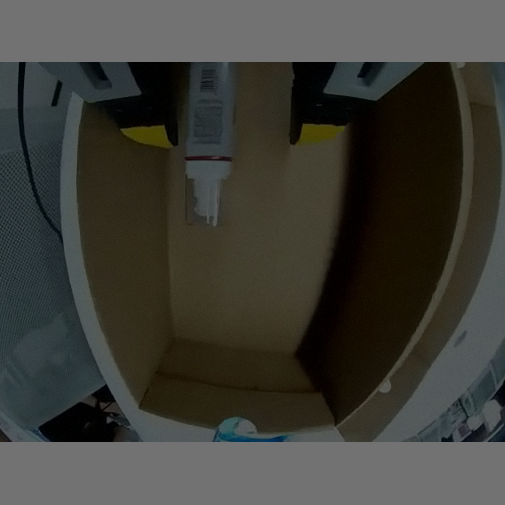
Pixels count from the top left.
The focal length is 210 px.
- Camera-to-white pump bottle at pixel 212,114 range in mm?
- Roughly 89 mm
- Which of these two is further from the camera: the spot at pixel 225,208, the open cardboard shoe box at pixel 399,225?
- The spot at pixel 225,208
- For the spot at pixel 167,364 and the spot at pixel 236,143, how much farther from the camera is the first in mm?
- Roughly 27 mm
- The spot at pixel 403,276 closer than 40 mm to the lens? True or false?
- False
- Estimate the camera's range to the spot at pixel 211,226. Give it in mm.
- Roughly 150 mm
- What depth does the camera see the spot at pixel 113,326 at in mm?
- Roughly 88 mm
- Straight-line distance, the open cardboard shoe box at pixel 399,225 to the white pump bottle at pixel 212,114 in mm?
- Roughly 117 mm
